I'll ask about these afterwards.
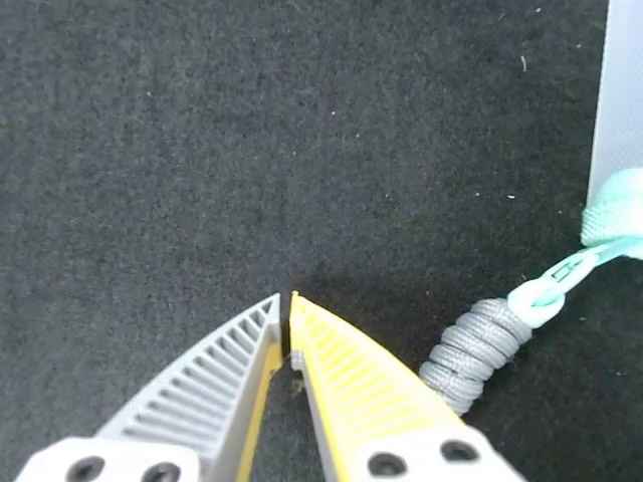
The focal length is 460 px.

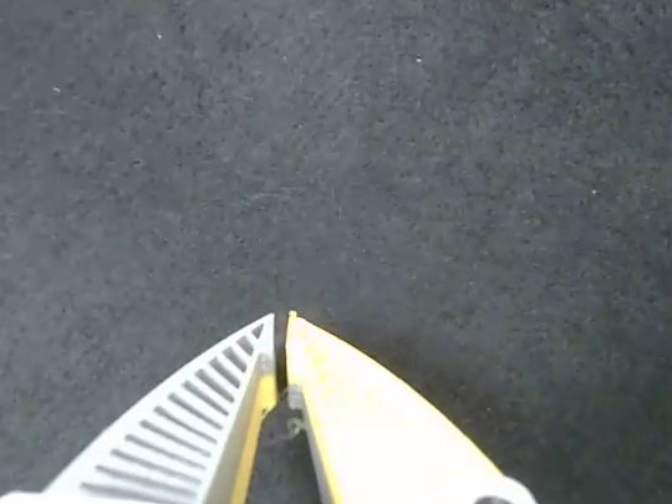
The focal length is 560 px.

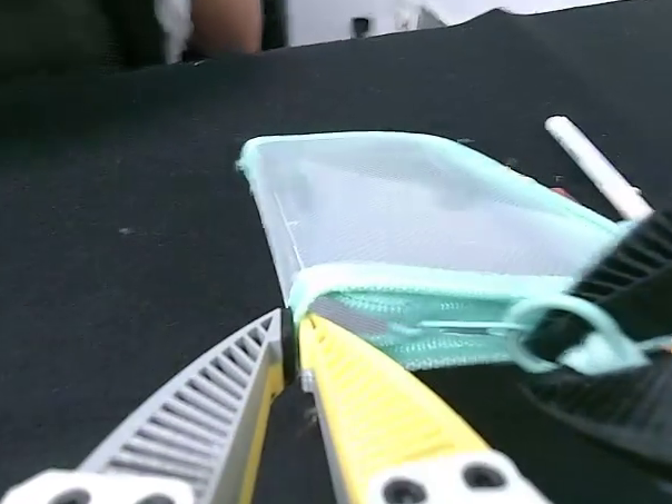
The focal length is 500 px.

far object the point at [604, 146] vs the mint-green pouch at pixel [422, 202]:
The point at [604, 146]
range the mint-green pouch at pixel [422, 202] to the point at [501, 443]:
5.0 in
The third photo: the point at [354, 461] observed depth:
3.3 in
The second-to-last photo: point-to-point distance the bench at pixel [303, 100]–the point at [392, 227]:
1.7 in
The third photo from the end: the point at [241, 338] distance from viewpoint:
4.4 in
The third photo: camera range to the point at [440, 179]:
11.3 in
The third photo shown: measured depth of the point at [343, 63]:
15.9 in
